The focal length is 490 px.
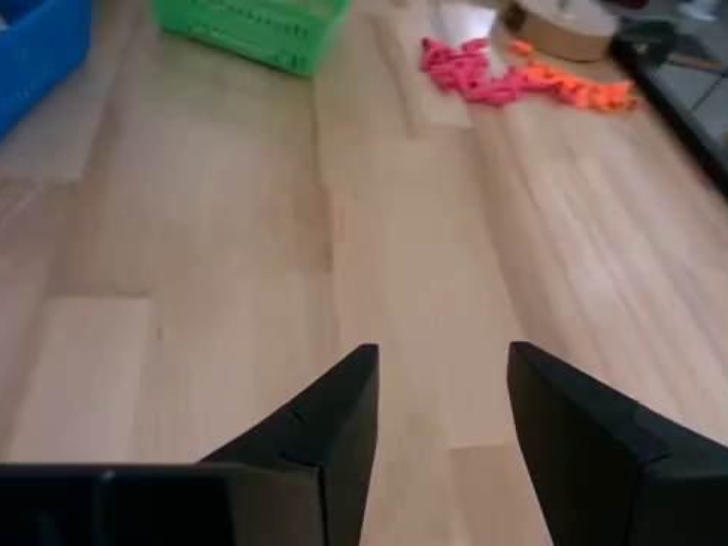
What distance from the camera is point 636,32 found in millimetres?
580

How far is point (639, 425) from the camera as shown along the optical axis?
64mm

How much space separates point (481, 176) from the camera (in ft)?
1.226

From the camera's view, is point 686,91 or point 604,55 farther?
point 686,91

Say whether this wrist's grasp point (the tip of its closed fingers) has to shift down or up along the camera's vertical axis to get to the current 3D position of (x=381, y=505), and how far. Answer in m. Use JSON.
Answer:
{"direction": "down", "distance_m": 0.081}

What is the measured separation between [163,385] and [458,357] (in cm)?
14.6

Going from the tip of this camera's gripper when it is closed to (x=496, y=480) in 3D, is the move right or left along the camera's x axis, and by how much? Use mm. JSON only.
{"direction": "right", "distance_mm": 44}

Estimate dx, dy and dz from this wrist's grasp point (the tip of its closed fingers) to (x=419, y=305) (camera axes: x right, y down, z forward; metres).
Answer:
(0.013, 0.000, 0.175)

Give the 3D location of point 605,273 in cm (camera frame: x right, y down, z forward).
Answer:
(17.2, 0.0, 33.6)

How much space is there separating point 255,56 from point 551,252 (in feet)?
0.888

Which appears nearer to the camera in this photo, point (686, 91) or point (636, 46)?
point (636, 46)

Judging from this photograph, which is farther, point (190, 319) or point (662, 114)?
point (662, 114)

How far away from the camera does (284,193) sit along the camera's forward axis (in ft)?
1.034

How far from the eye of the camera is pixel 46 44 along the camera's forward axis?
299 mm

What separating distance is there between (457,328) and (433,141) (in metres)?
0.175

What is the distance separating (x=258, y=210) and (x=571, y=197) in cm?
24.5

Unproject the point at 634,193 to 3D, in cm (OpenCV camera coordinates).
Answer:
(23.6, -6.9, 41.0)

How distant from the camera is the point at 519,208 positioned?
1.182 ft

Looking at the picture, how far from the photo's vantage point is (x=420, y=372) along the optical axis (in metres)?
0.255

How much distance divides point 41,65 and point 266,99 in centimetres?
13.6

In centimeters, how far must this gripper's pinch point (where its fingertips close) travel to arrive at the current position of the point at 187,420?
15.1

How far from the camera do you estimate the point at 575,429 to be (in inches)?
2.81

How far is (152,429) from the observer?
0.212m

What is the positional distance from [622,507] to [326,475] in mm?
38

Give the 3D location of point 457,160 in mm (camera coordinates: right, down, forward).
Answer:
(73, -88, 380)

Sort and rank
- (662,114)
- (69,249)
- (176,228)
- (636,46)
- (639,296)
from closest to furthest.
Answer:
(69,249), (176,228), (639,296), (662,114), (636,46)

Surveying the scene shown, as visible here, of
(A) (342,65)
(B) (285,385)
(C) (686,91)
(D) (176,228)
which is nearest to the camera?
(B) (285,385)
